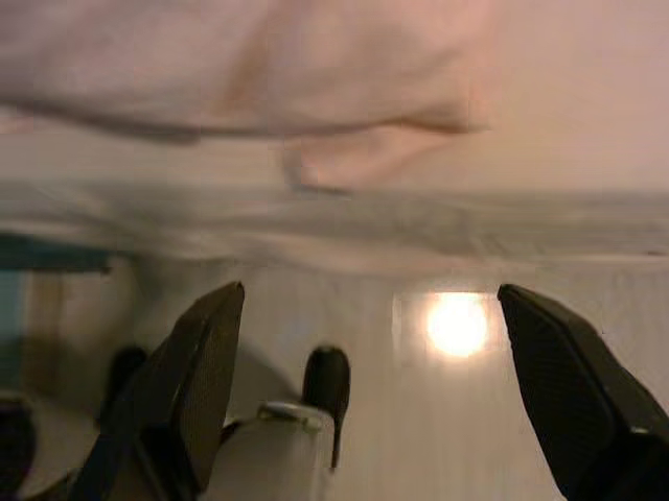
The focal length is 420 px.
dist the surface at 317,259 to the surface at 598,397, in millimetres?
257 mm.
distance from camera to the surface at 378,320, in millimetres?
661 mm.
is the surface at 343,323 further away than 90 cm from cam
No.
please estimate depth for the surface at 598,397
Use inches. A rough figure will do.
3 in.
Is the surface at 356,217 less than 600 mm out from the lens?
Yes.
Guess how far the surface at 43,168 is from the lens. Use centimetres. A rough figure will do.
25 cm.
